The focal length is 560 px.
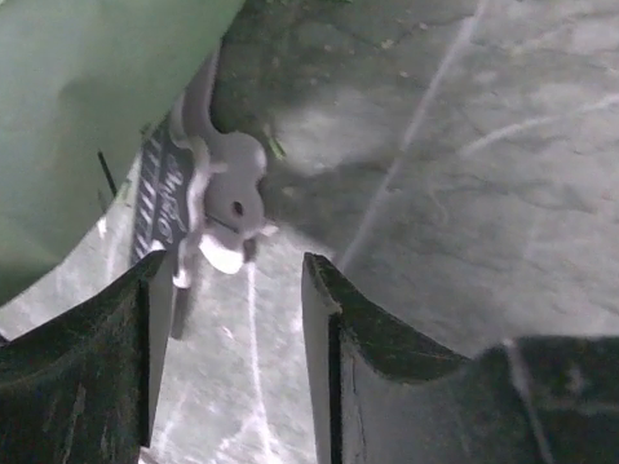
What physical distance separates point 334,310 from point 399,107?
0.051m

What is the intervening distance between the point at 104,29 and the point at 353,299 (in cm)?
7.1

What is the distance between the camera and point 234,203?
16.8cm

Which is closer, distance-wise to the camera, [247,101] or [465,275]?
[465,275]

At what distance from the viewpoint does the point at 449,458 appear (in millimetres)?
53

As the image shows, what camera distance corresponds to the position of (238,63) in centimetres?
15.2

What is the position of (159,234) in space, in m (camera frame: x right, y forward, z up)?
(-0.054, 0.197, -0.001)

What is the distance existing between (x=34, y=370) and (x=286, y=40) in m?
0.100

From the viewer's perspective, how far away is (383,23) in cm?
12.5

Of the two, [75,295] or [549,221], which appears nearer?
[549,221]

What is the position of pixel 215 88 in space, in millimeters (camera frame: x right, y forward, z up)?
(-28, 161, 42)

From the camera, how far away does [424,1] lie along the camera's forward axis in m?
0.118

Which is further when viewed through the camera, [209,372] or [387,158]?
[209,372]

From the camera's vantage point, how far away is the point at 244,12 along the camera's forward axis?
0.146 metres

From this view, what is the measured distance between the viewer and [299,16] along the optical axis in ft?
0.448

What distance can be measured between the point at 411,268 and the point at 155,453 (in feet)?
0.550

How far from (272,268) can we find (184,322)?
0.055 meters

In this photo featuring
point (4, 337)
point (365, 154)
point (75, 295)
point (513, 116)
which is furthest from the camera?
point (4, 337)

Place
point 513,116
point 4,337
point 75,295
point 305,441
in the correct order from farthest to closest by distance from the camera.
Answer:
point 4,337
point 75,295
point 305,441
point 513,116

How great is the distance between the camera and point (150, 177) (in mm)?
190

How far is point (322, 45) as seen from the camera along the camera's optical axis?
13.5 cm

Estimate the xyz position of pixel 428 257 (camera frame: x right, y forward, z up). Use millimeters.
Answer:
(28, 138, -6)

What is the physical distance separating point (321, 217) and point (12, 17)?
89 mm
